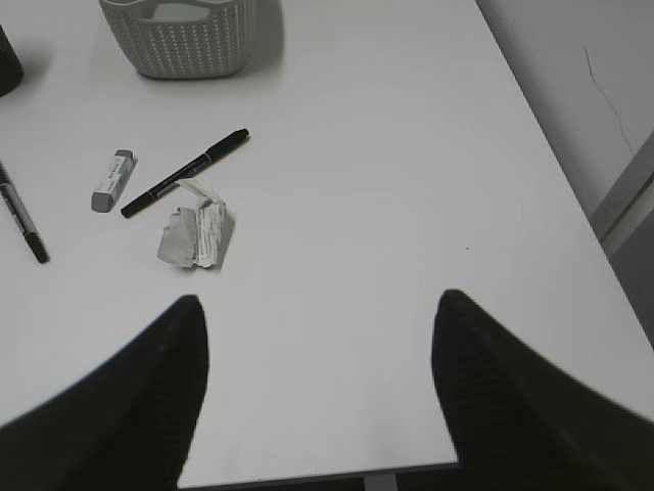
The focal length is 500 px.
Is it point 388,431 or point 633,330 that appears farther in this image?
point 633,330

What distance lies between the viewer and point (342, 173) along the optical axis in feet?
1.491

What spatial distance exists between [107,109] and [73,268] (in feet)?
0.610

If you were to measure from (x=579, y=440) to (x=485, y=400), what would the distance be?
0.027 m

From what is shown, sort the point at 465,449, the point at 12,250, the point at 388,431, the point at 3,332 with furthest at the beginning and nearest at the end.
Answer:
the point at 12,250 > the point at 3,332 > the point at 388,431 > the point at 465,449

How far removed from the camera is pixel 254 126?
49.0 cm

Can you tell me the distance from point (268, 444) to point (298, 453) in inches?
0.78

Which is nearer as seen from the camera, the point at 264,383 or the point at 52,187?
the point at 264,383

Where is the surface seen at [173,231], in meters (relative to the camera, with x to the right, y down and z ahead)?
(-0.115, 0.003, 0.372)

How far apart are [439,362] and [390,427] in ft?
0.741

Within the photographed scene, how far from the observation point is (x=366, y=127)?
0.492 m

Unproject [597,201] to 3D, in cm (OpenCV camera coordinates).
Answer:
(25.0, -2.4, 47.1)

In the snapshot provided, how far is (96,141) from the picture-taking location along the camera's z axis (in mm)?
471

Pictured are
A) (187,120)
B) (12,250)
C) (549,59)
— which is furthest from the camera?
(549,59)

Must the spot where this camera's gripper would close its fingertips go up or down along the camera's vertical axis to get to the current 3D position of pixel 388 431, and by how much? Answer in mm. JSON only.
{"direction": "down", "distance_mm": 104}

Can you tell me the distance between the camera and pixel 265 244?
1.326 ft

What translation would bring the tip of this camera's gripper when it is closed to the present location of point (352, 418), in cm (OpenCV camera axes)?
(1.6, 9.8, 20.3)

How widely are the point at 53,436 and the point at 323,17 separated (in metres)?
0.610

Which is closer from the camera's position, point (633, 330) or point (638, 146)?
point (633, 330)

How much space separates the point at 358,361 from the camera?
34.7cm

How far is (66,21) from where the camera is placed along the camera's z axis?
0.590m

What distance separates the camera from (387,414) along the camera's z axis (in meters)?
0.326

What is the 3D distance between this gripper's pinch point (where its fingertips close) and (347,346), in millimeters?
240

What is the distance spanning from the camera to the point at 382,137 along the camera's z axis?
484 mm

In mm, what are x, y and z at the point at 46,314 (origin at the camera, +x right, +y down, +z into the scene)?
(-203, 63, 363)

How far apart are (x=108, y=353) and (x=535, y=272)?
1.052 feet

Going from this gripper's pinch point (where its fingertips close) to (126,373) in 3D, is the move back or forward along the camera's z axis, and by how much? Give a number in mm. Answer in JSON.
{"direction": "back", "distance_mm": 37}
